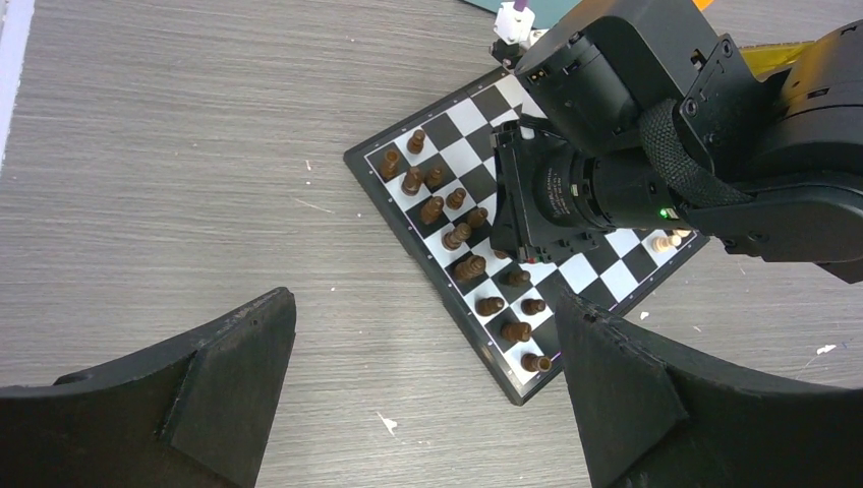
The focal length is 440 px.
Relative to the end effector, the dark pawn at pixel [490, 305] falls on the right.
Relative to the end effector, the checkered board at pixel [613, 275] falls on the right.
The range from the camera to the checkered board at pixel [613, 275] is 43.7 cm.
